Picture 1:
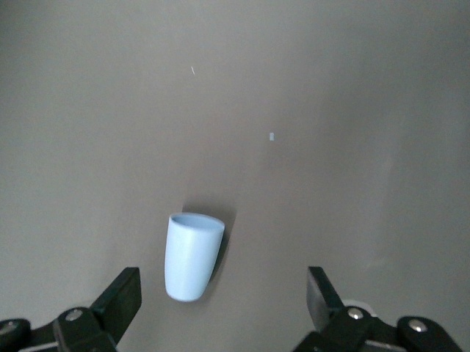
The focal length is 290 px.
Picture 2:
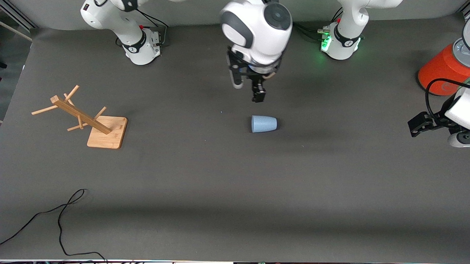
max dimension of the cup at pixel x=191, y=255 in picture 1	12.5 centimetres
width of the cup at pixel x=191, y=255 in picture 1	7.3 centimetres
